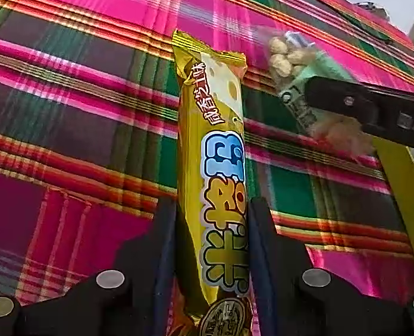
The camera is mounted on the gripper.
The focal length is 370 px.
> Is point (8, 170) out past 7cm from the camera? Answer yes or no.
yes
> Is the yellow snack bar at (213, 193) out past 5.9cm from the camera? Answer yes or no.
yes
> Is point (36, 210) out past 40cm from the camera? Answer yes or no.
no
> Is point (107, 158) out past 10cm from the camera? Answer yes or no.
yes
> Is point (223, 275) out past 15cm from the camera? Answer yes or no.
no
